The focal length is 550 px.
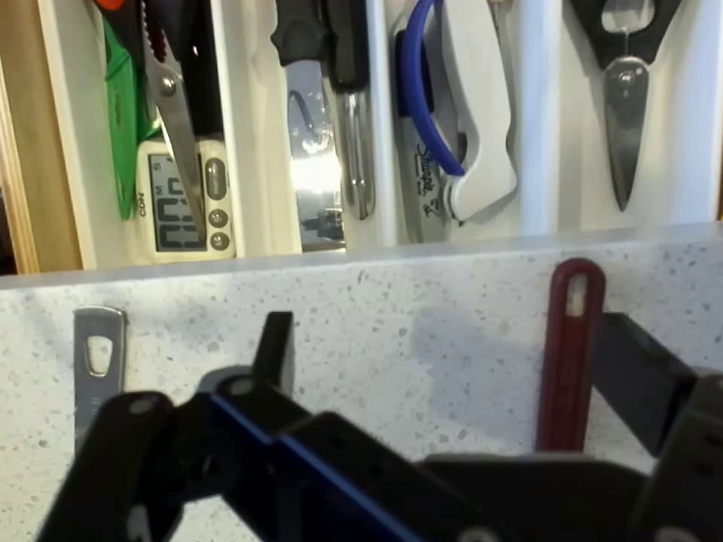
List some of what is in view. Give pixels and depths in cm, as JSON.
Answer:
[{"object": "handle", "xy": [570, 361], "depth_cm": 22.9}]

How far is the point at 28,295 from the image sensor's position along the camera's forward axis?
22.2cm

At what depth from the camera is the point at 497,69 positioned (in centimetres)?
33.3

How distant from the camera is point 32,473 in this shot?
0.776 ft

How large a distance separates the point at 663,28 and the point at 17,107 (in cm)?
36.6

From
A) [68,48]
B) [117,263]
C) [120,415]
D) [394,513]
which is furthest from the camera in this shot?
[117,263]

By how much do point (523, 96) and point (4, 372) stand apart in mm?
311

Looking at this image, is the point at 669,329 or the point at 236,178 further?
the point at 236,178

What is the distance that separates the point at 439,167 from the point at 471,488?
0.945ft

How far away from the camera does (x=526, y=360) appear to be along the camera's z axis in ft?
0.762

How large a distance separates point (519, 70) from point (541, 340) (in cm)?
18.4

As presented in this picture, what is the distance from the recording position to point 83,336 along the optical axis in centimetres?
22.4

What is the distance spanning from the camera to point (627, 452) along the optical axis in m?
0.241

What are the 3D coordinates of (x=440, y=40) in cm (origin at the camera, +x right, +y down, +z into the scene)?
(4.7, -13.7, 33.1)

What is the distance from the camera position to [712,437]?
9.4 cm

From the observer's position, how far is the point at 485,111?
1.116 ft

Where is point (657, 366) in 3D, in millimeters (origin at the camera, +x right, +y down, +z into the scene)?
(68, 22, 130)

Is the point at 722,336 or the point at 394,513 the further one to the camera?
the point at 722,336
